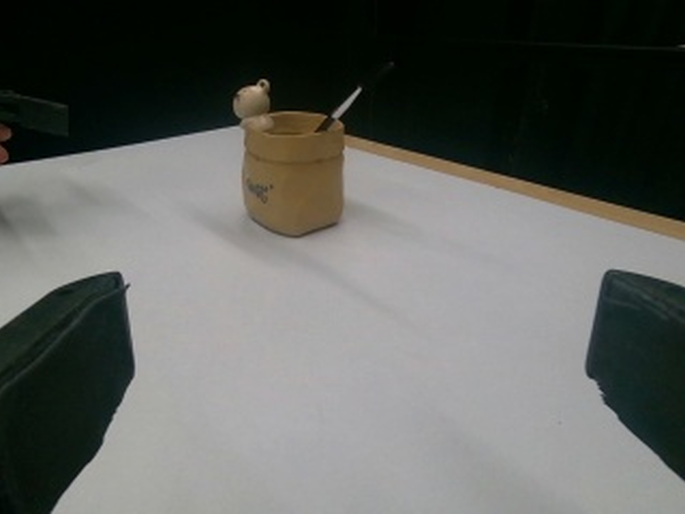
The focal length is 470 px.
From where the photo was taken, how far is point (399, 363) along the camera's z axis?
0.752 ft

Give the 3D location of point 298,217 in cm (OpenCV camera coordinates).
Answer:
(-3.3, -2.9, 34.1)

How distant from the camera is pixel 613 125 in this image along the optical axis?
1.84 m

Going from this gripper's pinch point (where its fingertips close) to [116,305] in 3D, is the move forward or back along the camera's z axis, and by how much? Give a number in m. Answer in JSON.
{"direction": "back", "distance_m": 0.034}

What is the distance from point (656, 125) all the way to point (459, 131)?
2.534 ft

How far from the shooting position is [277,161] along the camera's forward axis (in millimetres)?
323

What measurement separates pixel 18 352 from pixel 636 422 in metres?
0.09

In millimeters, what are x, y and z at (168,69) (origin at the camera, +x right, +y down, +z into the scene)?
(-408, -437, 1059)

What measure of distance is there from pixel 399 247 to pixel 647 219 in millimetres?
262

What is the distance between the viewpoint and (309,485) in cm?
16.9

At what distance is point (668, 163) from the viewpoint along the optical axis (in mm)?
1780

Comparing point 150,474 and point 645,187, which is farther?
point 645,187

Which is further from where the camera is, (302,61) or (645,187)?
(645,187)

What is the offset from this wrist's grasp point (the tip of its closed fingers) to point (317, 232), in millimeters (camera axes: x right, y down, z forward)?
(-22, -25, 246)

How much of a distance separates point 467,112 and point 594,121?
658mm

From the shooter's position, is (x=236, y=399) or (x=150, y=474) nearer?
(x=150, y=474)

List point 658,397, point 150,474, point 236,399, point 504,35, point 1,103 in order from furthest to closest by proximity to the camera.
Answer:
point 504,35 → point 1,103 → point 236,399 → point 150,474 → point 658,397

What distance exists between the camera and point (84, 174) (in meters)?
0.47

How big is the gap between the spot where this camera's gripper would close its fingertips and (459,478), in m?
0.10

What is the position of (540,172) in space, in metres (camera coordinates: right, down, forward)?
(0.725, -0.312, 1.753)

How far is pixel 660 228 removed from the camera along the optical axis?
425 millimetres

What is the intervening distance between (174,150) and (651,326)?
55.3 centimetres

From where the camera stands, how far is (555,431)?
0.20m

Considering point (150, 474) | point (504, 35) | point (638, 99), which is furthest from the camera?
point (638, 99)

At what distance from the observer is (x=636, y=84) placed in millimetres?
1749

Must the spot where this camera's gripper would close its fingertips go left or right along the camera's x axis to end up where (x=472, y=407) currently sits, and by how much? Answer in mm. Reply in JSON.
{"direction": "right", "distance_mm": 53}

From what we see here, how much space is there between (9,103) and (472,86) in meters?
1.43
